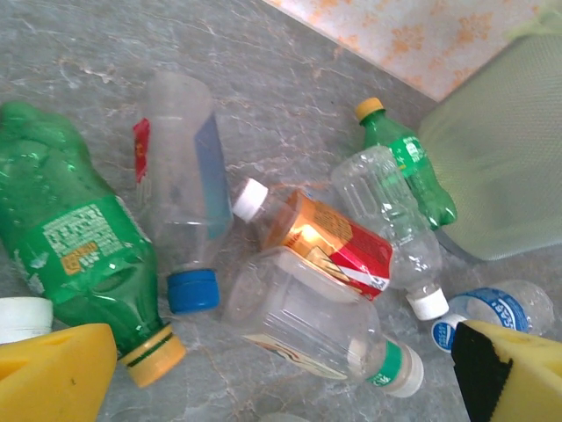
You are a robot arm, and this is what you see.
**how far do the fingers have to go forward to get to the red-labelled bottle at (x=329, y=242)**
5.8 in

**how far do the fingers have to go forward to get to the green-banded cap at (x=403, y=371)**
4.4 in

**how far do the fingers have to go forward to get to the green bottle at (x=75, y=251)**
2.7 in

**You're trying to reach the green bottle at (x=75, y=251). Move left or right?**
left

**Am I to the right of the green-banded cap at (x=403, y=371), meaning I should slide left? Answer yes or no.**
no

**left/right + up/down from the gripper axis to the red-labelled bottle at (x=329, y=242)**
1.4 in to the right, then 2.2 in down

